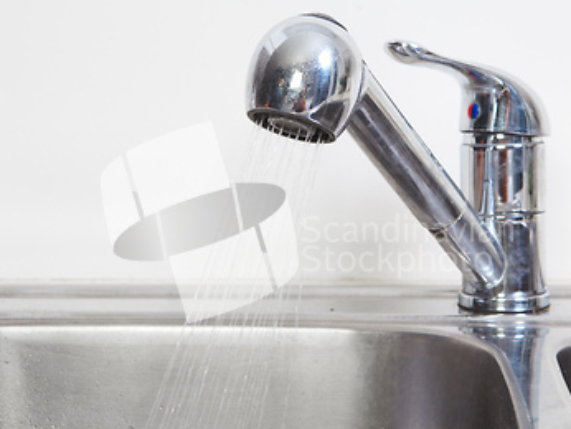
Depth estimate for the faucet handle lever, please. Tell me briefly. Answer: Maybe 756 millimeters.
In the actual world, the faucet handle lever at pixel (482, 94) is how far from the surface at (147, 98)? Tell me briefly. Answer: I'd say 245 millimeters.
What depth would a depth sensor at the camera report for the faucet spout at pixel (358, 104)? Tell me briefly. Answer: 656 millimeters or so.
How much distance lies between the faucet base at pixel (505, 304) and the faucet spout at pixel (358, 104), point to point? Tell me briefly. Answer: 193 millimeters
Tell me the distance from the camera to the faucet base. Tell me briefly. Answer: I'd estimate 786 millimeters.
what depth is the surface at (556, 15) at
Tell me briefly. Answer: Close to 863 millimeters.
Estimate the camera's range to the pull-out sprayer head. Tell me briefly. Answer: It's 598 millimeters away.
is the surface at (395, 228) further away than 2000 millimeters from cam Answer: no
